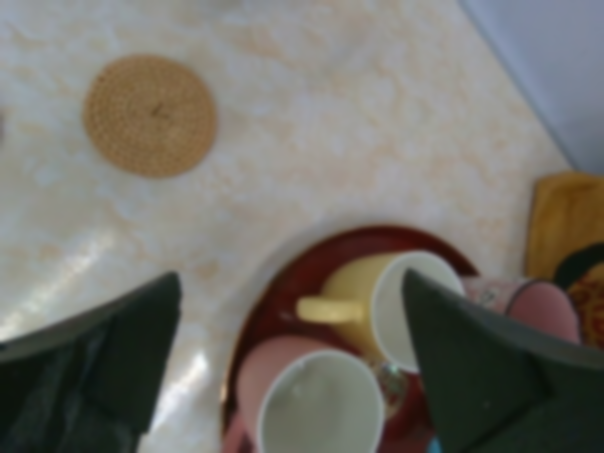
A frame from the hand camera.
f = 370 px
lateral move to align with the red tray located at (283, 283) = 1.2 cm left
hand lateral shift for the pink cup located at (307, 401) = 0.8 cm right
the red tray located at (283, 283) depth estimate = 31.4 cm
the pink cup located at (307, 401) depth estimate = 28.9 cm
